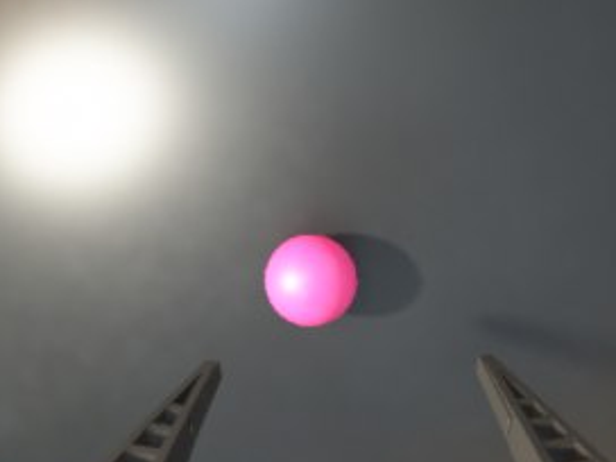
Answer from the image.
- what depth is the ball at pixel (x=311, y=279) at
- 0.17 m
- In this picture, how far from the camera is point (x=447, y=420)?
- 0.23 m
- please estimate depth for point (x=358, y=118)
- 0.19 m
